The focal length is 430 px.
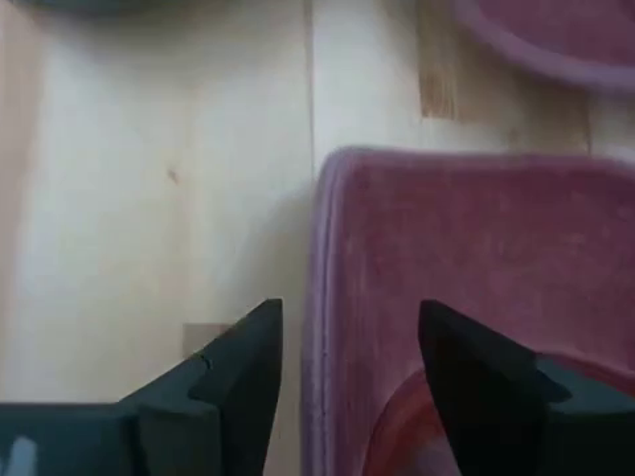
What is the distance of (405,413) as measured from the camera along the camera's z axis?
0.139 metres

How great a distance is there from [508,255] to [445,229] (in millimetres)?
25

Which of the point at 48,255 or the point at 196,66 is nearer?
the point at 48,255

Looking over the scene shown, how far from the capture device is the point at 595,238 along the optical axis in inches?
5.95

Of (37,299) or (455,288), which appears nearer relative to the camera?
(37,299)

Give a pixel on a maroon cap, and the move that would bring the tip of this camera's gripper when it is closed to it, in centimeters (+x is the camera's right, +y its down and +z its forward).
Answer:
(508, 251), offset (5.9, -1.4, 4.4)

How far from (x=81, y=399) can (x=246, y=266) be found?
0.064 m

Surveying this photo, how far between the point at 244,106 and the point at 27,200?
0.078 meters

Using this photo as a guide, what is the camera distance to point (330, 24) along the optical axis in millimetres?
168

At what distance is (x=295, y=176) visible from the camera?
15.4cm

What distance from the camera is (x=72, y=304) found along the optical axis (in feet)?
0.431

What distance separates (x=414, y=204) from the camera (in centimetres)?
15.1

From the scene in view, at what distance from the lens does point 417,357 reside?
145mm

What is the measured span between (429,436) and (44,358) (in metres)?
0.123

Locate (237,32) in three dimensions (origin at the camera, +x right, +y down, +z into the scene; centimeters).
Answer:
(-3.0, -7.7, 15.9)

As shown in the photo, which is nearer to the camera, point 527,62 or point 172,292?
point 172,292

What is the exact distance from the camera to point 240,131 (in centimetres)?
15.3

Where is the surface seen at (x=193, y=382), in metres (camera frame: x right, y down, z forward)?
(-0.018, 0.022, 0.063)
